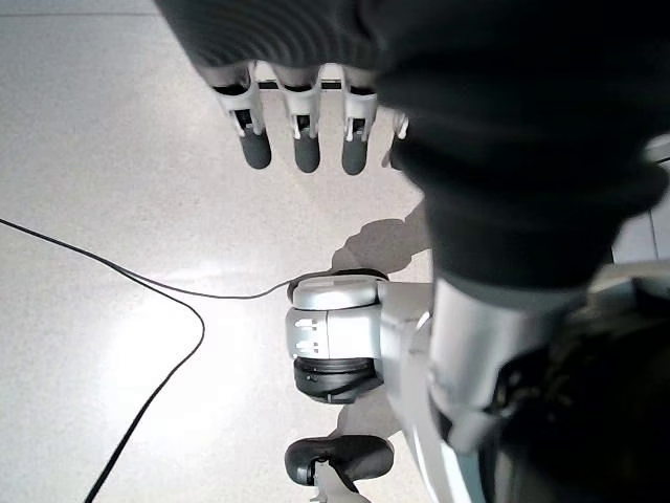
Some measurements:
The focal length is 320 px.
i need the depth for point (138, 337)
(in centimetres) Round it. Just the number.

58

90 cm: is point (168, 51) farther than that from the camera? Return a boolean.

False

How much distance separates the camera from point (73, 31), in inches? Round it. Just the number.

26

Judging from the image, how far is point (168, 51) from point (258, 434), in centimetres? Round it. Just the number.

77

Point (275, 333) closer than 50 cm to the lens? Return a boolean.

False

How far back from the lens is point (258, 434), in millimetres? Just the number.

592

